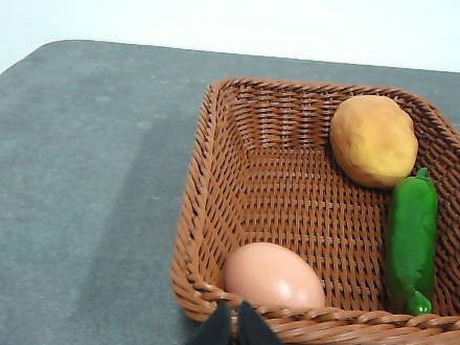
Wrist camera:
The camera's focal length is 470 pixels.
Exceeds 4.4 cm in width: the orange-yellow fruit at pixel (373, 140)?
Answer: Yes
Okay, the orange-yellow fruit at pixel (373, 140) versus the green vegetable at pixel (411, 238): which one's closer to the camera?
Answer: green vegetable
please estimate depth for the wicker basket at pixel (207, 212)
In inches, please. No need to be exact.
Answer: 10
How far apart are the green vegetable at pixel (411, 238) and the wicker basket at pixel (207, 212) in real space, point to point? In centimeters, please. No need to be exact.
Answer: 13
